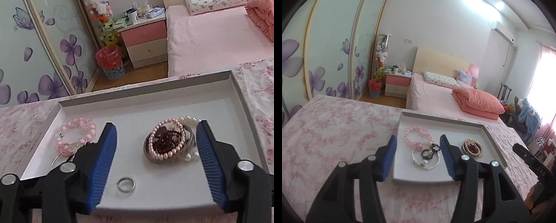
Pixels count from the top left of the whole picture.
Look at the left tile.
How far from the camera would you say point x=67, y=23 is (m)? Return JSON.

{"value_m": 1.766}

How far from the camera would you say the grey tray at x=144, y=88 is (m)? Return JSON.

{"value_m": 0.341}

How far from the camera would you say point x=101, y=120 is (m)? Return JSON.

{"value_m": 0.355}

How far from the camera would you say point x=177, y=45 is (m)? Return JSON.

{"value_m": 1.201}

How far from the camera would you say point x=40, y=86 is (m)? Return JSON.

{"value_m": 1.402}

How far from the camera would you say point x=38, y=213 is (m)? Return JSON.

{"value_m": 0.244}

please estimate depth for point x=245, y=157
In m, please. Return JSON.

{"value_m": 0.211}

